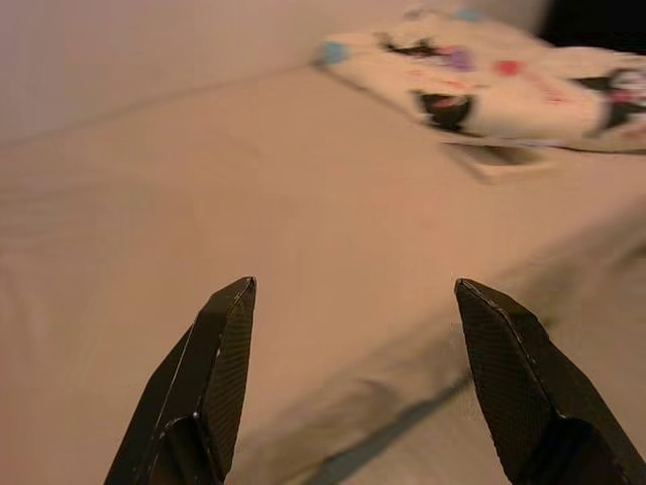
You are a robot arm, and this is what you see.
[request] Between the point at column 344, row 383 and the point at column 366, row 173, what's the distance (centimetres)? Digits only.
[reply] 43.0
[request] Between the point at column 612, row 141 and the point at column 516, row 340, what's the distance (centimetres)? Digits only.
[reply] 104.7
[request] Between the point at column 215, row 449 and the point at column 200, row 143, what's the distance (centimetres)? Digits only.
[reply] 91.5
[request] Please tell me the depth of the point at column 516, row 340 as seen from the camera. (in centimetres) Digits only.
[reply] 8.2
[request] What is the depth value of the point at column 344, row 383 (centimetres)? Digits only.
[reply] 55.8
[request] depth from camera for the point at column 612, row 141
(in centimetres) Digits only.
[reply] 91.0
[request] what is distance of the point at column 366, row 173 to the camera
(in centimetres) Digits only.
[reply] 83.2
